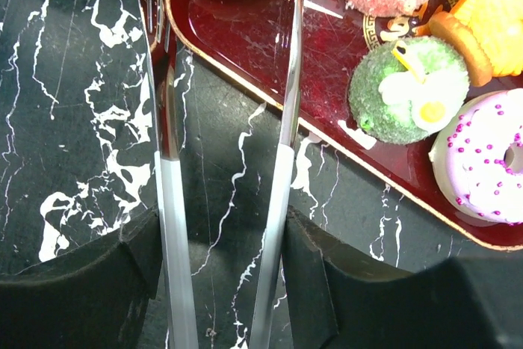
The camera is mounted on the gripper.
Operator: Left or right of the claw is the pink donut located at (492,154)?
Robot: right
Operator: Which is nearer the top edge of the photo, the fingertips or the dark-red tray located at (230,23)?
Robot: the dark-red tray located at (230,23)
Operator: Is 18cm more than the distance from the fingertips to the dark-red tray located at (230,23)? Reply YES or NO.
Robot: YES
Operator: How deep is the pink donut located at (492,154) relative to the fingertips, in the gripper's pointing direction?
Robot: 2.2cm
